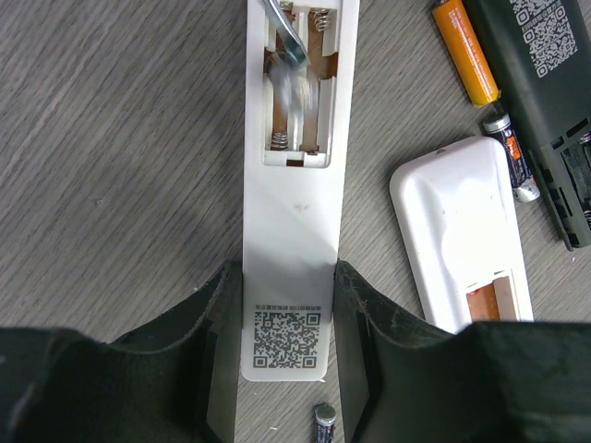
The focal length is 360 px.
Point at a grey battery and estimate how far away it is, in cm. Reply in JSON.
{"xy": [497, 125], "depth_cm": 14.9}
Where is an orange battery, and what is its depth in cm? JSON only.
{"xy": [450, 14], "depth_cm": 13.5}
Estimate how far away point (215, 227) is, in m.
0.146
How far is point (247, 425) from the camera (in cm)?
17.5
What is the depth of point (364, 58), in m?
0.140
